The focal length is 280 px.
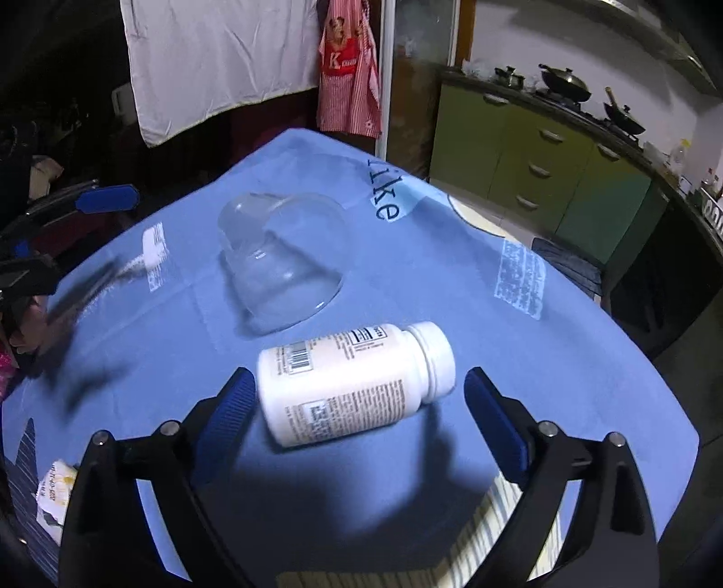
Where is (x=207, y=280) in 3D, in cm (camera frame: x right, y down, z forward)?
(-12.6, -1.4, 20.7)

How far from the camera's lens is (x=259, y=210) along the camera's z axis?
6.55 inches

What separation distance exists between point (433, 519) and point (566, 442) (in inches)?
3.53

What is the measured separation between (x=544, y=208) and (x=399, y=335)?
5.393 feet

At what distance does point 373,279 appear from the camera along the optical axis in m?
0.204

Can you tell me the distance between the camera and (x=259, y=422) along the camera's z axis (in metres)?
0.139

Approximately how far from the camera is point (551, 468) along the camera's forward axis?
0.048 meters

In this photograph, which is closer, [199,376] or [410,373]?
[410,373]

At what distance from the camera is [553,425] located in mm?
64

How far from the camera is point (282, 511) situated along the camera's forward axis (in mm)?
108

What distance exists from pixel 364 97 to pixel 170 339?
110.3cm

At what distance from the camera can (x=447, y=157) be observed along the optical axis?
1.460 metres

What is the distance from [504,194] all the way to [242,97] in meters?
1.427

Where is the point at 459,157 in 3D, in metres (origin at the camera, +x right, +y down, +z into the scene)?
(0.598, -0.823, 1.414)

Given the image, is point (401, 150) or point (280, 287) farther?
point (401, 150)

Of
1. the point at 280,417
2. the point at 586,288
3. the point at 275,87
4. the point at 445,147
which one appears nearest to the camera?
the point at 280,417

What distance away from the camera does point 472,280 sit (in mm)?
198
